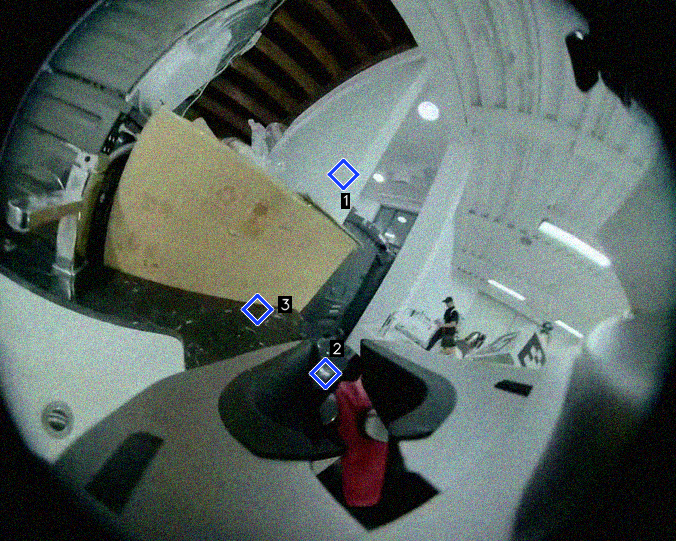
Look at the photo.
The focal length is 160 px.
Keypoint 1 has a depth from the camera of 0.66 metres.
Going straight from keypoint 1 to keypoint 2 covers 0.75 metres.
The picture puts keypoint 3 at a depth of 0.34 metres.
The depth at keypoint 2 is 0.09 metres.
